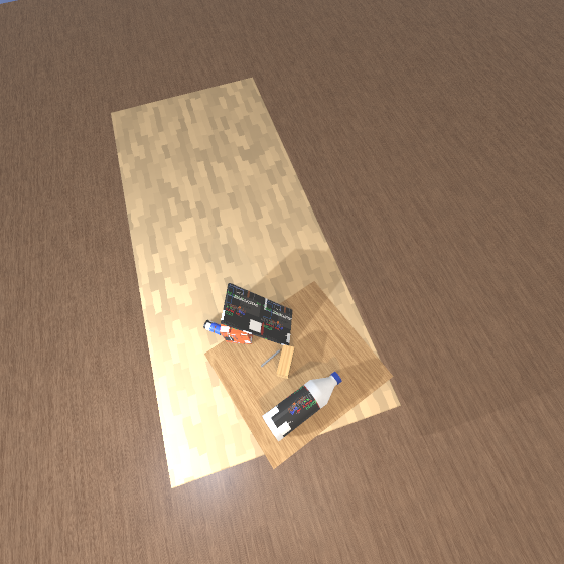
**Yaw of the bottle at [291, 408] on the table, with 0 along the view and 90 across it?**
59 degrees

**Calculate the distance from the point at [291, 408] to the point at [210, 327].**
307 millimeters

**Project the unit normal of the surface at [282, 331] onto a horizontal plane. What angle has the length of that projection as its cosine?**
45 degrees

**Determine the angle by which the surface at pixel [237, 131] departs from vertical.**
90 degrees

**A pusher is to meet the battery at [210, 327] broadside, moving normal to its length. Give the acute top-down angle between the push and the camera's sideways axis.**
62 degrees

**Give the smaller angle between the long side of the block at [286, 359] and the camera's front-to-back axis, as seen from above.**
18 degrees

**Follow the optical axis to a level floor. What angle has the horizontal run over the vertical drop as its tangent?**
25 degrees

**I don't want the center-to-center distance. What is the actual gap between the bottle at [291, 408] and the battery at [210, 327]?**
242 millimeters

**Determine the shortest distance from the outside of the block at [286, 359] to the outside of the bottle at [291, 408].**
39 millimeters

